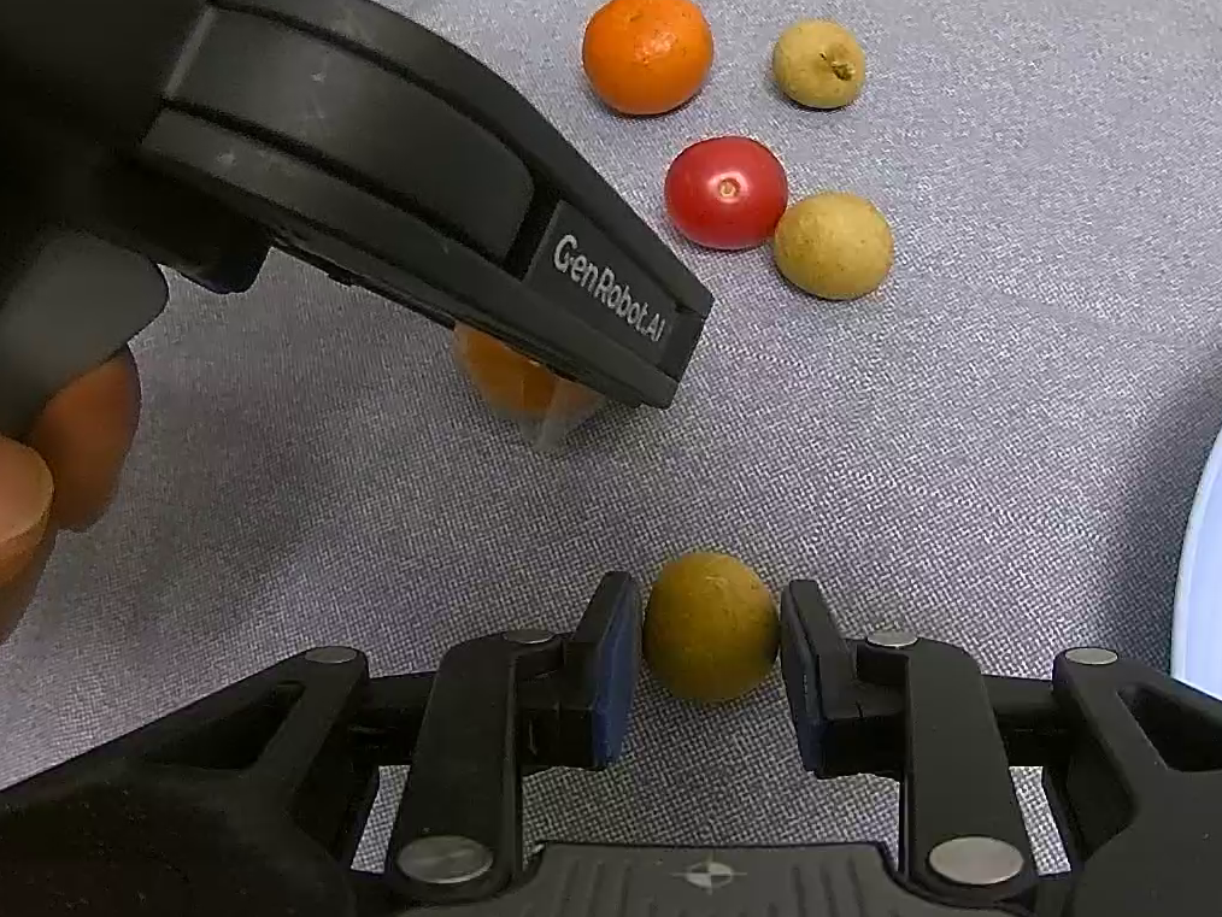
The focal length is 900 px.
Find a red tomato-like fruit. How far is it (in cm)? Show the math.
Location: (723, 186)
Opposite edges: (665, 193), (787, 193)
Apparent size = 787 − 665 = 122 px
Actual size ≈ 3.0 cm
Depth = focal length × actual size / apparent size = 900 × 3.0 / 122 = 22.1 cm
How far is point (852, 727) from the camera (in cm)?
9.2
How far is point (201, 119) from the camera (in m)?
0.066
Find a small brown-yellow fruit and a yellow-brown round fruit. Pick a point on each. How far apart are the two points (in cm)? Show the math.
Small brown-yellow fruit: pixel (710, 632), depth ≈ 13.5 cm
Yellow-brown round fruit: pixel (830, 240), depth ≈ 21.0 cm
Gap across the image ≈ 7.7 cm
Depth gap = 21.0 − 13.5 = 7.5 cm
Total distance = √(gap across the image² + depth gap²) = √(7.7² + 7.5²) = 10.7 cm
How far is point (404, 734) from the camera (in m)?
0.086
